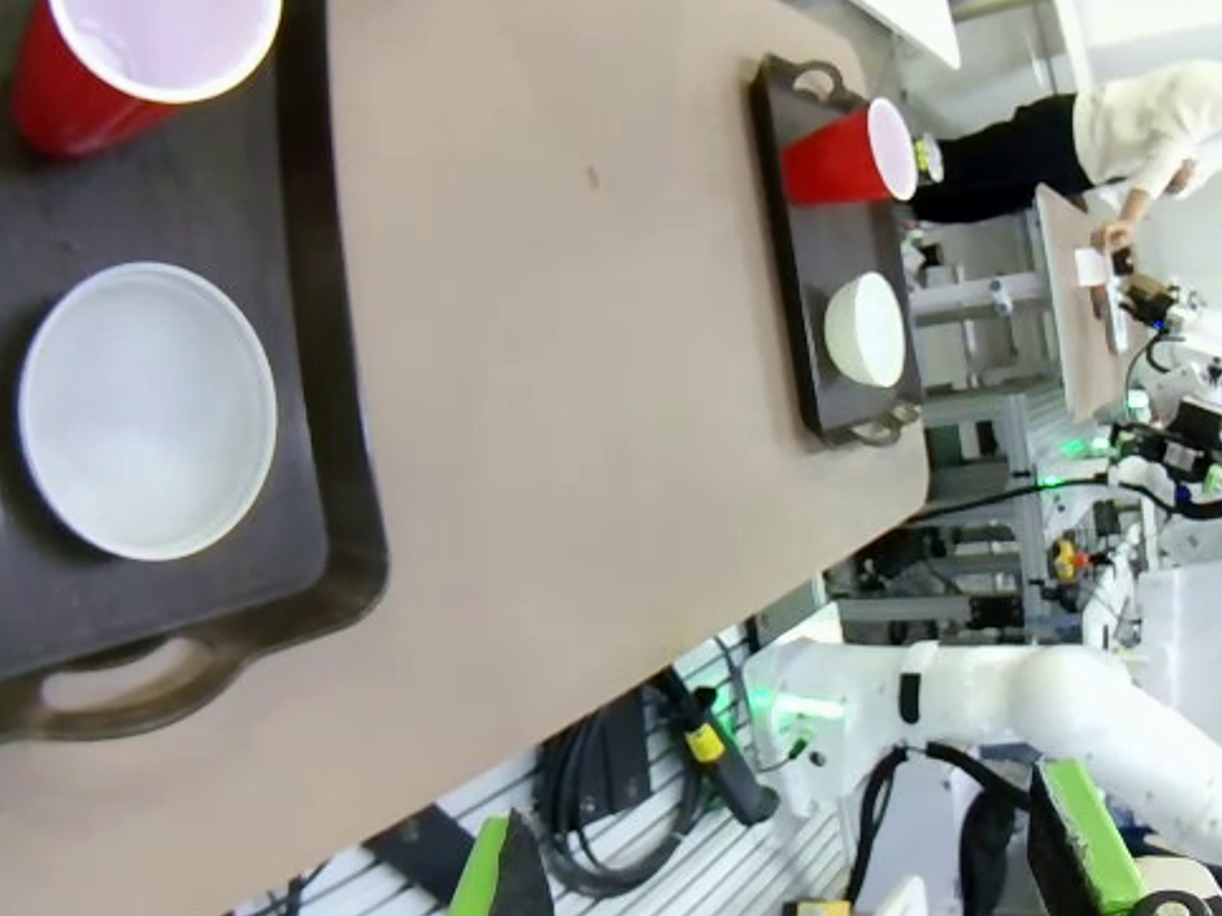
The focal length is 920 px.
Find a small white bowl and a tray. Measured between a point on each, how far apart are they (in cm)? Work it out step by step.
Small white bowl: pixel (869, 342), depth ≈ 88.8 cm
Tray: pixel (828, 246), depth ≈ 93.9 cm
Gap across the image ≈ 11.3 cm
Depth gap = 93.9 − 88.8 = 5.1 cm
Straight-line distance = √(gap across the image² + depth gap²) = √(11.3² + 5.1²) = 12.4 cm
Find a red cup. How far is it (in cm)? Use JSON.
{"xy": [856, 158], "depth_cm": 85.5}
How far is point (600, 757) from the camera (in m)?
0.772
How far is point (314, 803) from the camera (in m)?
0.397
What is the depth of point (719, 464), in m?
0.738
